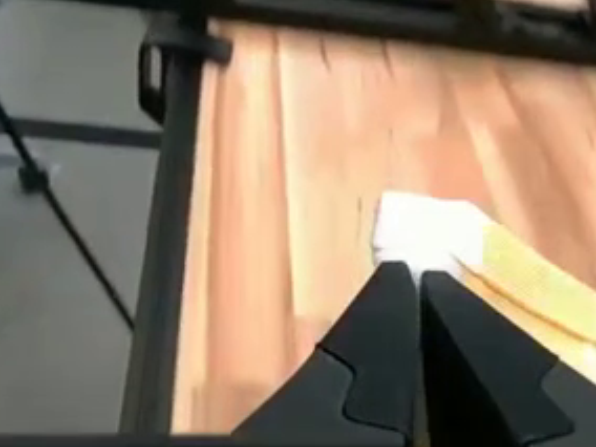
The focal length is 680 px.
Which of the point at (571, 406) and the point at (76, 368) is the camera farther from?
The point at (76, 368)
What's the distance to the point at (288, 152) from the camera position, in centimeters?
Approximately 41.4 centimetres
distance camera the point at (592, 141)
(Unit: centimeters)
Approximately 47.7 centimetres
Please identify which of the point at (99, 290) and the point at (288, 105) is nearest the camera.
The point at (288, 105)
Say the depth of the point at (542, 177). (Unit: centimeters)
Approximately 43.7 centimetres
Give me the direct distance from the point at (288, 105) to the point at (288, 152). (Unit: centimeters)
Approximately 4.7 centimetres
